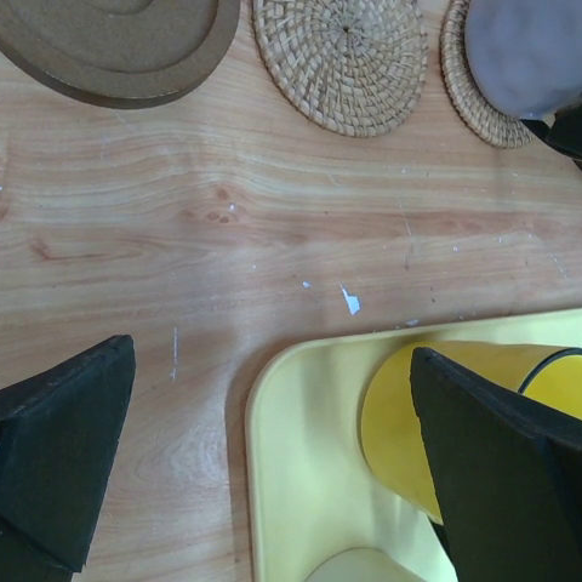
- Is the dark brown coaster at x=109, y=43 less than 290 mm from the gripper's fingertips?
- Yes
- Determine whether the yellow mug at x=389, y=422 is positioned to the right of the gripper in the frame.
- Yes
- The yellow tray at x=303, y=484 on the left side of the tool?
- No
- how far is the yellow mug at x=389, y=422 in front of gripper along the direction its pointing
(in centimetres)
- 1.4 cm
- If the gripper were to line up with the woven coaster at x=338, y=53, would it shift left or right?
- Right
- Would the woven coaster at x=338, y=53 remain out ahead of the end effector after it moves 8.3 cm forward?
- Yes
